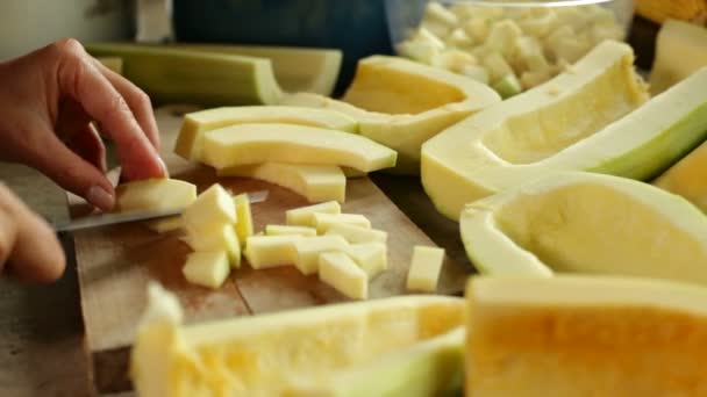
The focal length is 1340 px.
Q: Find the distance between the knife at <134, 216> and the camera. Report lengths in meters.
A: Maybe 0.867 m.
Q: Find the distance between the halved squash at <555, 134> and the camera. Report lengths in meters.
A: Maybe 1.005 m.
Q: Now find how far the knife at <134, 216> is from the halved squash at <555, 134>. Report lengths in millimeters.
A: Around 328 mm.
